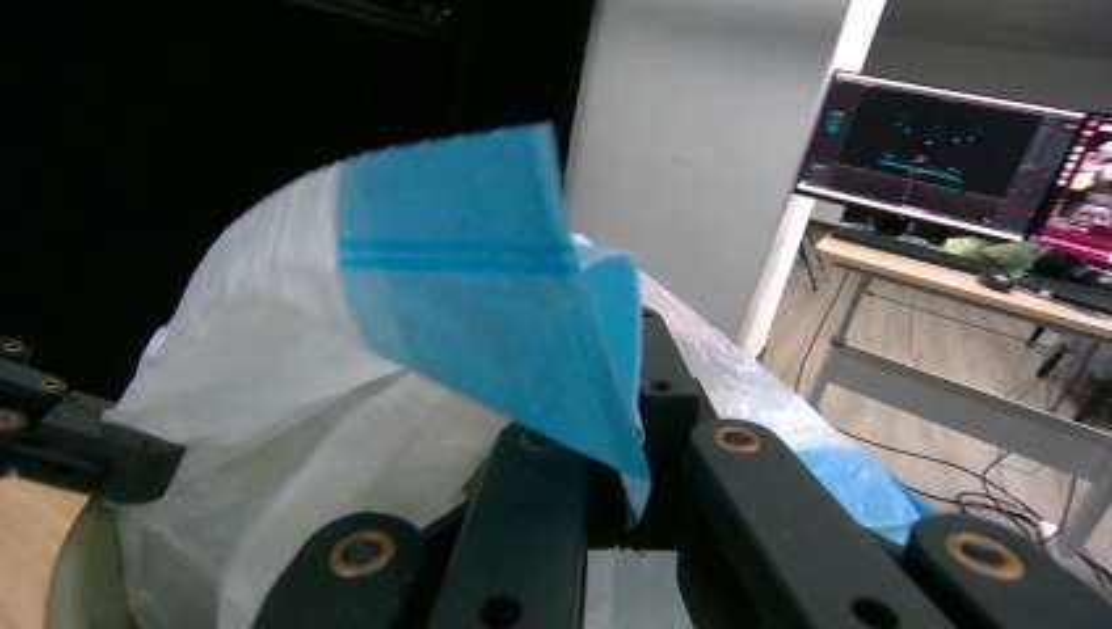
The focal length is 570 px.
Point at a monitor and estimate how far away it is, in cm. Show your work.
Position in the image: (937, 155)
Opposite edges: (924, 222), (951, 90)
Apparent size = sqrt((951 - 924)^2 + (222 - 90)^2) = 135 px
Physical size ≈ 34.7 cm
Distance = focal length * physical size / apparent size = 570 * 34.7 / 135 = 146.5 cm
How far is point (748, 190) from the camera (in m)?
1.718
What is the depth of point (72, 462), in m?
0.184
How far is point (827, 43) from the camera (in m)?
1.526
